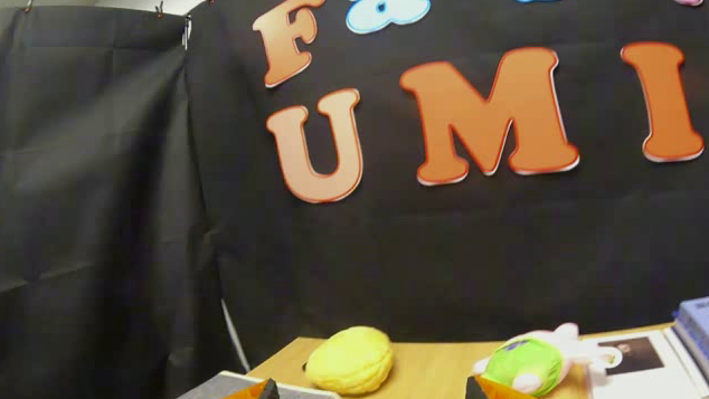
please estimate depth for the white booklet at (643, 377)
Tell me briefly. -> I'd say 13.7 inches.
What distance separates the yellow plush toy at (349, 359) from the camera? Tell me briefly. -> It's 22.3 inches away.
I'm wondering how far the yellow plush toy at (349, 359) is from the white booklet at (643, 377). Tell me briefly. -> approx 19.2 inches
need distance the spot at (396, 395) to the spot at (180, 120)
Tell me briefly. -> Looks like 46.5 inches.
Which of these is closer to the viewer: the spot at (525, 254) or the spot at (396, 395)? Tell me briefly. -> The spot at (396, 395) is closest.
